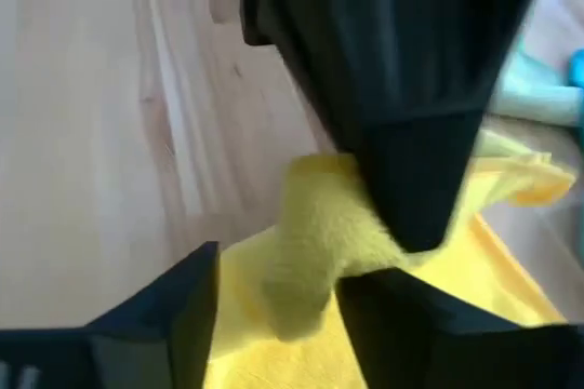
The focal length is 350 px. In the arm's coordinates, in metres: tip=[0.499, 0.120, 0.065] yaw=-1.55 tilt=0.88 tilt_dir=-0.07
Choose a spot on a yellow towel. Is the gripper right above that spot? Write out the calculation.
Yellow towel: at (328, 242)
Going straight down, the gripper lands at: (279, 254)
Gap right in the picture ~ 0.007 m
Gap up in the picture ~ -0.006 m (as if seen from straight overhead; perspective puts the point's pixel above the landing spot)
Picture right, in the arm's axes = (cos(yaw), sin(yaw)) = (cos(-1.55), sin(-1.55)) = (0.021, -1.000)
Picture up, in the arm's axes = (-sin(yaw), cos(yaw)) = (1.000, 0.021)
Move = gap right * picture right + gap up * picture up = 0.007 * (0.021, -1.000) + (-0.006) * (1.000, 0.021) = (-0.006, -0.007) m
New position = tip + move = (0.499, 0.120) + (-0.006, -0.007) = (0.493, 0.113) m
Distance to move = sqrt((-0.006)**2 + (-0.007)**2) = 0.009 m
Lined up (within 0.02 m)? 0.009 < 0.02, so yes
